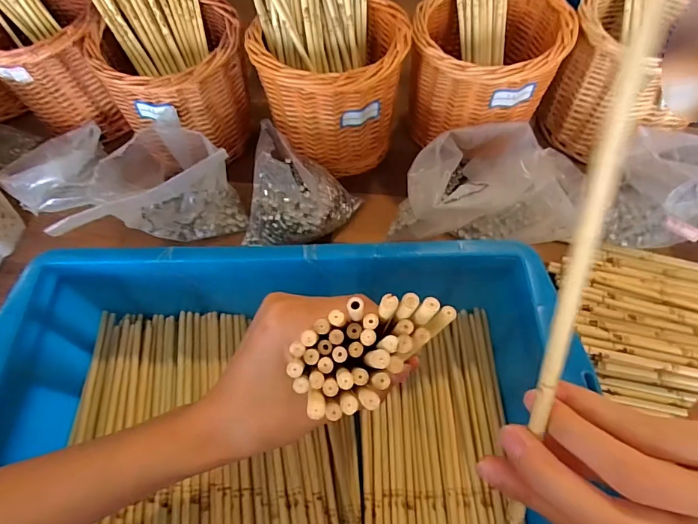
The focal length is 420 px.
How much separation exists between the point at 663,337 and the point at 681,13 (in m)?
0.381

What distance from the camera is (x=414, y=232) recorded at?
1.599 ft

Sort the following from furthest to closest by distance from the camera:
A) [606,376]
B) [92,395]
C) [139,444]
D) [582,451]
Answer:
[606,376], [92,395], [139,444], [582,451]

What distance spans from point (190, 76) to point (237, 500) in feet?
1.308

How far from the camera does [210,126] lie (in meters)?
0.500

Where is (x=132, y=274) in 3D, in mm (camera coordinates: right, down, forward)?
(-182, 10, 346)

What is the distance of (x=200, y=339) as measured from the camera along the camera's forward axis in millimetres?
383

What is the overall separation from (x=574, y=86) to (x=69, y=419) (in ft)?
2.029

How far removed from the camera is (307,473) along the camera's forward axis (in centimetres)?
34.2

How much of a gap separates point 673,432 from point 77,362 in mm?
410

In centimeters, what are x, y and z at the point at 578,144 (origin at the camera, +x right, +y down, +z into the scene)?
(28.1, -14.4, 53.9)

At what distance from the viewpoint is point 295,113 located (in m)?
0.461

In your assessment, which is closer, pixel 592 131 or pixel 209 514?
pixel 209 514

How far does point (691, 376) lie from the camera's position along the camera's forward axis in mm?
386

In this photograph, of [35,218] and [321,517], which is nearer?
[321,517]

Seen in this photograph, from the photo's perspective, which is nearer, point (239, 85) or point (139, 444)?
point (139, 444)

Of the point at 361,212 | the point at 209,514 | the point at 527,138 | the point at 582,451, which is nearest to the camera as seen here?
the point at 582,451

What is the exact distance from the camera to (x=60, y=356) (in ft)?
1.119

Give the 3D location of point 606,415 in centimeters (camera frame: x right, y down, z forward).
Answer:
(10.7, 6.4, 18.4)

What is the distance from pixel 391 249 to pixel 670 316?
0.298 metres

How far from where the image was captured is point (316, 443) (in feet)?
1.170

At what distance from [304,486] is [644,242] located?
439 millimetres

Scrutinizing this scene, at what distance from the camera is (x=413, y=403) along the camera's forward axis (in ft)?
1.242
